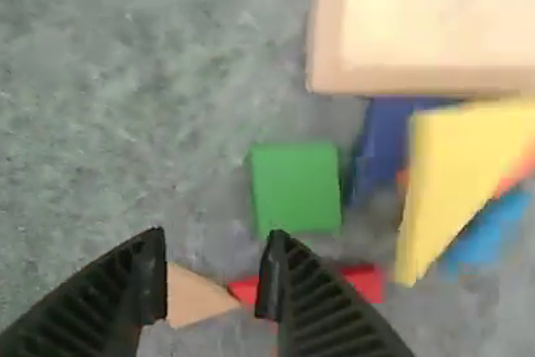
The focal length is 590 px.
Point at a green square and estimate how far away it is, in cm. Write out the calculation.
Position in the image: (294, 177)
Opposite edges: (292, 143), (299, 232)
Size in the image = sqrt((299 - 292)^2 + (232 - 143)^2) = 89 px
Real size: about 3.7 cm
Distance = focal length * real size / size in the image = 590 * 3.7 / 89 = 24.5 cm
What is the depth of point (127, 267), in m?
0.115
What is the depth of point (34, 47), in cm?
21.6
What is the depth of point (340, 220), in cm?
24.5
